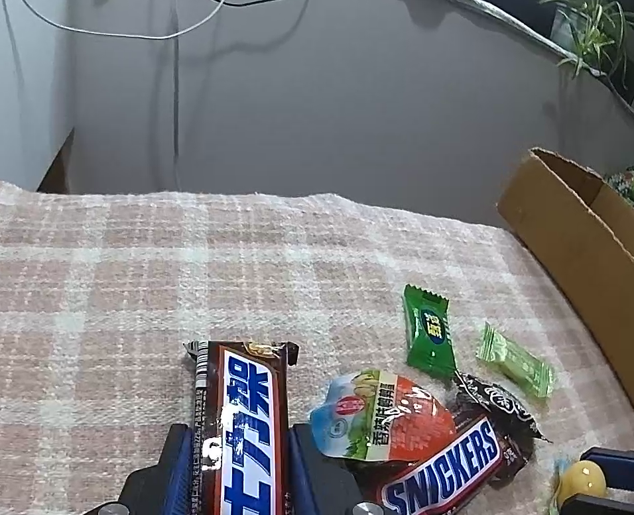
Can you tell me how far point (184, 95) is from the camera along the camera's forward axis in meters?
0.538

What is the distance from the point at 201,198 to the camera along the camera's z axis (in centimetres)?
20.5

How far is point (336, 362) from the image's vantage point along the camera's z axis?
15.2 cm

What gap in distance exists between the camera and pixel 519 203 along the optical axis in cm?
28.9

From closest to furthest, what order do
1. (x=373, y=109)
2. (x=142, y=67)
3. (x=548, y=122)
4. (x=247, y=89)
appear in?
(x=142, y=67), (x=247, y=89), (x=373, y=109), (x=548, y=122)

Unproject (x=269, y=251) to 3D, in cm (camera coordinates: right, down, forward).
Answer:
(-2.2, -0.3, 18.8)

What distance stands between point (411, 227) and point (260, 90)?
0.408m

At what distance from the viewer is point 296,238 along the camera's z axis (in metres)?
0.200

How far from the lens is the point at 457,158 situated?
71.0 centimetres

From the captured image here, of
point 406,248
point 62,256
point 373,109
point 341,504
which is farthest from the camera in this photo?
point 373,109

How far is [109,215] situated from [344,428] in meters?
0.142

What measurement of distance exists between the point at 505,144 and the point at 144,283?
744mm

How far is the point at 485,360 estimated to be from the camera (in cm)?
17.7

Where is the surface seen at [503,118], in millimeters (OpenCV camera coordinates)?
(350, -265, 672)

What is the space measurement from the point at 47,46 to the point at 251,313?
16.64 inches

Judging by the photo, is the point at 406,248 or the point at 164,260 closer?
the point at 164,260

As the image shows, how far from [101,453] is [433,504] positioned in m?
0.103

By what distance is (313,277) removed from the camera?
0.601 ft

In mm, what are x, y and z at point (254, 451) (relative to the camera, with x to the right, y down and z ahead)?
(-16, 52, 100)

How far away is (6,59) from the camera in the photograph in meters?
0.252

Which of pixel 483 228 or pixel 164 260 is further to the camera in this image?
pixel 483 228

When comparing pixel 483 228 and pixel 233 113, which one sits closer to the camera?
pixel 483 228

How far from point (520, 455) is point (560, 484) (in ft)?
0.111
